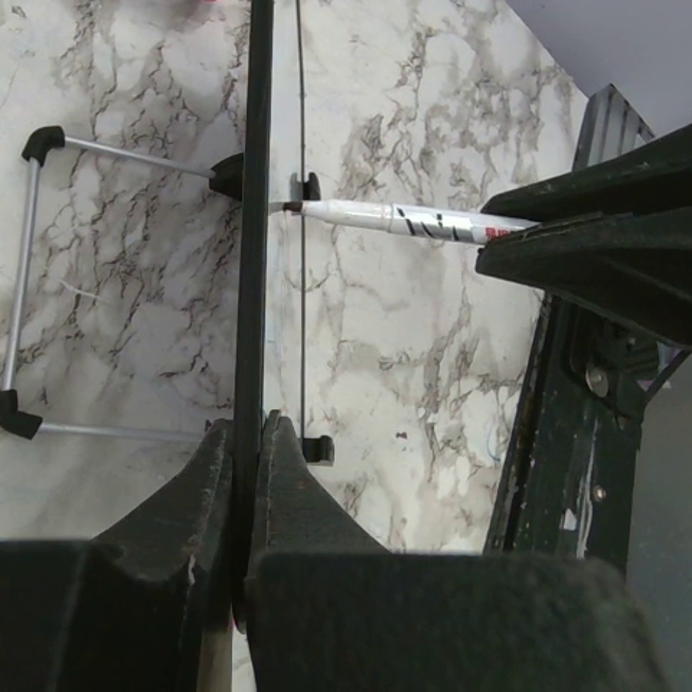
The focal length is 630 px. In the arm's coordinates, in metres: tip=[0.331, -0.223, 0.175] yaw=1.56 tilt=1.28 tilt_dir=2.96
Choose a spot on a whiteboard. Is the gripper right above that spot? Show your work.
Whiteboard: at (253, 173)
Where the gripper would land: (75, 506)
Gap right in the picture ≈ -0.016 m (measured in the arm's xy plane; from this camera angle, the point appears right of the landing spot)
Gap up in the picture ≈ 0.051 m
Picture right, in the arm's axes = (cos(yaw), sin(yaw)) = (cos(1.56), sin(1.56)) = (0.011, 1.000)
Picture up, in the arm's axes = (-sin(yaw), cos(yaw)) = (-1.000, 0.011)
Move = gap right · picture right + gap up · picture up = -0.016 · (0.011, 1.000) + 0.051 · (-1.000, 0.011) = (-0.051, -0.015) m
Target = tip + move = (0.331, -0.223) + (-0.051, -0.015) = (0.280, -0.238) m
Length of the move = √((-0.051)² + (-0.015)²) = 0.053 m
Lined up (within 0.02 m)? 0.053 ≥ 0.02, so no
